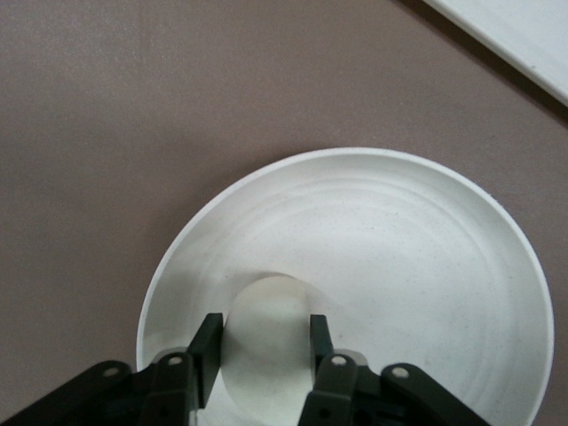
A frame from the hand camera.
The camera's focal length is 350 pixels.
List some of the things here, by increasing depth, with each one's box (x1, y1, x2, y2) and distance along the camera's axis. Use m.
- white rectangular tray: [424, 0, 568, 106]; 0.164 m
- white round plate: [137, 148, 553, 426]; 0.174 m

